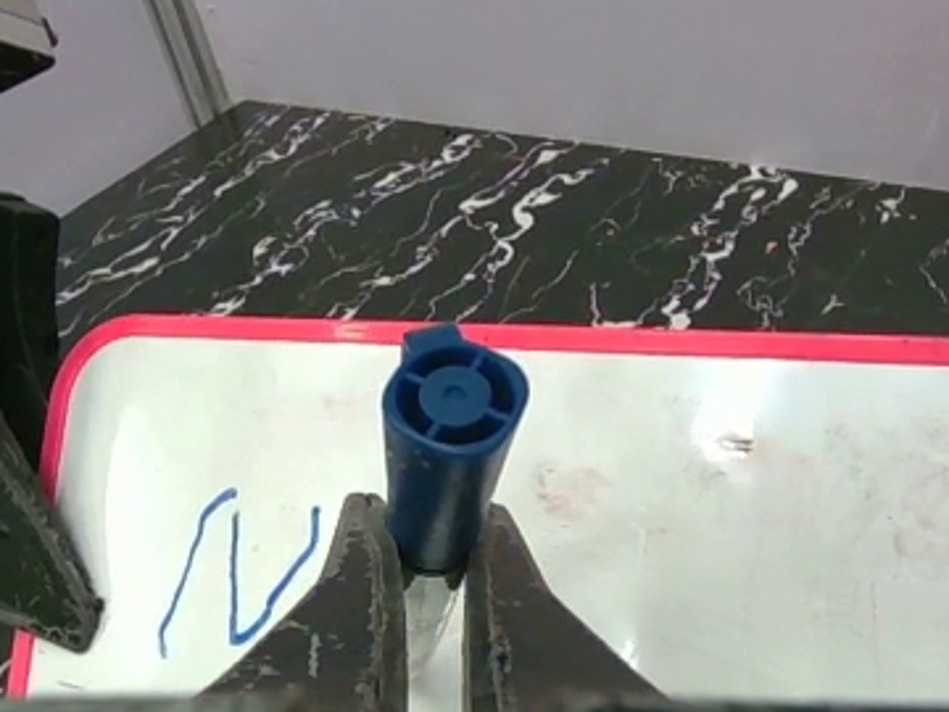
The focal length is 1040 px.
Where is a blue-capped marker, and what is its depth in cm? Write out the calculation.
Location: (454, 399)
Opposite edges: (387, 431), (498, 471)
Apparent size = √((498 − 387)² + (471 − 431)²) = 118 px
Real size ≈ 1.1 cm
Distance from the camera = focal length × real size ÷ apparent size = 1040 × 1.1 ÷ 118 = 9.7 cm
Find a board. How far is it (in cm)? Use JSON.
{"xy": [781, 518], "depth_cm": 21.4}
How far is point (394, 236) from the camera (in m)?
0.698
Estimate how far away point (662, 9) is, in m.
0.649
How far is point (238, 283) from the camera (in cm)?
69.1
